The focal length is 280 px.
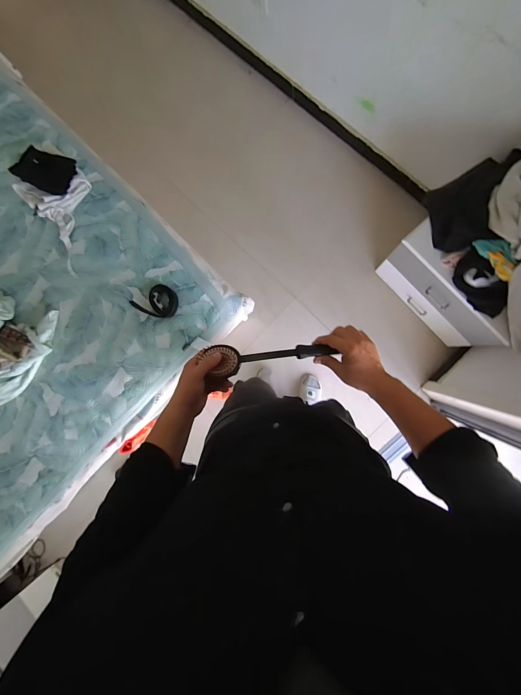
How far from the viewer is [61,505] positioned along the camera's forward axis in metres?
1.279

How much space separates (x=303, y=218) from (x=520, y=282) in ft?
3.620

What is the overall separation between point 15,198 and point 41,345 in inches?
28.85

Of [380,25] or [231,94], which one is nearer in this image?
[380,25]

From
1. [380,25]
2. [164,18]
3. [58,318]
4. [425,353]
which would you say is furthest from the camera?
[164,18]

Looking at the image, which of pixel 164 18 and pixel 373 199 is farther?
pixel 164 18

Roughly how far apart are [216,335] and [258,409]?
2.033ft

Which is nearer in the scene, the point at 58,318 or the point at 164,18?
the point at 58,318

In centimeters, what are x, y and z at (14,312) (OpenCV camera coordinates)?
(-108.4, -15.5, 124.6)

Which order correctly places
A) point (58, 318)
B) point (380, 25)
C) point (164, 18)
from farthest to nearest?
point (164, 18) > point (58, 318) > point (380, 25)

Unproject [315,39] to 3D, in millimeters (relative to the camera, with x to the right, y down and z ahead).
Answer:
(229, -1278, 1172)

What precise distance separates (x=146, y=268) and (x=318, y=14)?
3.892 ft

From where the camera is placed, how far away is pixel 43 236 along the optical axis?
124.4cm

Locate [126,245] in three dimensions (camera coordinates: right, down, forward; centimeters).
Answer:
(-56.8, -43.3, 119.9)

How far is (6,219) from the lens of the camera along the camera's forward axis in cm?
125.3

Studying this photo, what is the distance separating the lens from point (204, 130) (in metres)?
1.760

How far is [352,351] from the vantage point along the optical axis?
1.787 ft

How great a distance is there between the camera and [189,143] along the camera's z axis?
1799 millimetres

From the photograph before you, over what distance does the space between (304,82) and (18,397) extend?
1.977 m

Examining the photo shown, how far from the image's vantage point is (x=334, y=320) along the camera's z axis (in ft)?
4.877

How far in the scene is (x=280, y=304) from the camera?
1.573m

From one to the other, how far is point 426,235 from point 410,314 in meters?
0.486

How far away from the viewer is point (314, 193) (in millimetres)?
1621
